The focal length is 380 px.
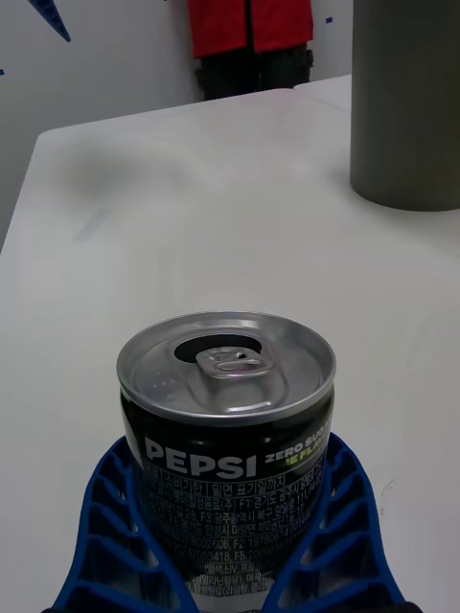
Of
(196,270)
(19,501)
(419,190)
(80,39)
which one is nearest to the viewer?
(19,501)

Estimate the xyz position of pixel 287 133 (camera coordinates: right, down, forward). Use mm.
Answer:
(108, -312, 665)

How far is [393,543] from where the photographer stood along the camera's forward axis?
0.173m

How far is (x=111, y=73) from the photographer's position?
114.5 centimetres

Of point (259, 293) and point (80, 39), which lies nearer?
point (259, 293)

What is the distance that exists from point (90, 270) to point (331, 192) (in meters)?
0.304

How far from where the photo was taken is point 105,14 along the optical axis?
105.5 cm

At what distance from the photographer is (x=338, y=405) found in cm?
23.3

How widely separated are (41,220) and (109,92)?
911mm

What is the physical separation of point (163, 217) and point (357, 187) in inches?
9.25

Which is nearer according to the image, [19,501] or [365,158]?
[19,501]

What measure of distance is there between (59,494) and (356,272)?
285 mm

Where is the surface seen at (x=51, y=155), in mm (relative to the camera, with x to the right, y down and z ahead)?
(-318, -280, 679)

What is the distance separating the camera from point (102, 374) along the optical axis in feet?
0.871

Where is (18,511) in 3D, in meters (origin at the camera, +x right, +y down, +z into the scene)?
(-0.108, 0.106, 0.194)

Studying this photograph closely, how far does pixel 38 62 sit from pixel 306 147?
91.2 centimetres

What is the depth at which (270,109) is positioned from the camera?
2.585ft

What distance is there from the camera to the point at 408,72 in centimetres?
33.1

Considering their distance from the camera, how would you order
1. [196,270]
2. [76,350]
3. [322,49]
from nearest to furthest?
[76,350], [196,270], [322,49]

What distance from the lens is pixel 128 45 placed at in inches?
44.25

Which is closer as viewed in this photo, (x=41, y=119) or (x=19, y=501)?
(x=19, y=501)

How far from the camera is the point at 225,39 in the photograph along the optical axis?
1167mm

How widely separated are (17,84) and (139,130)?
1.970ft
